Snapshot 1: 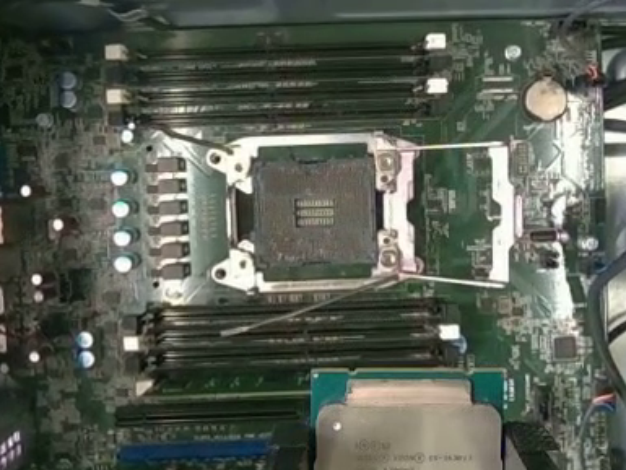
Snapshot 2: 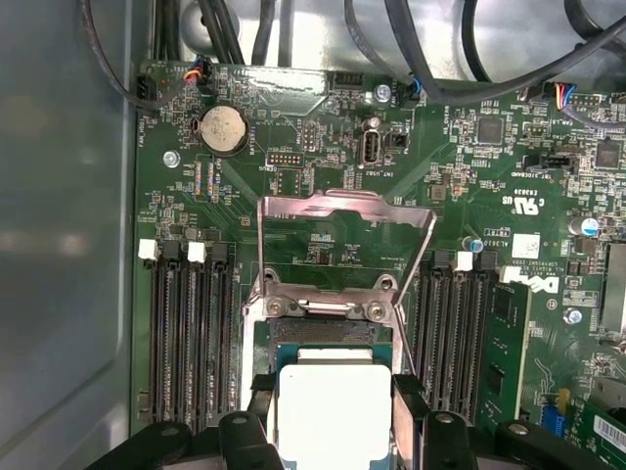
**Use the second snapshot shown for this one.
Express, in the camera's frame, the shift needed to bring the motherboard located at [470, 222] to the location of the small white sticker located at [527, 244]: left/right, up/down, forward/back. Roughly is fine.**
3 centimeters right, 1 centimeter down and 0 centimeters forward

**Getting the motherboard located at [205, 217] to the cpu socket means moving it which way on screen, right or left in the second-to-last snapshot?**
right

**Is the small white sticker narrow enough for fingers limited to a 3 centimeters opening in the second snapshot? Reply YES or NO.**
YES

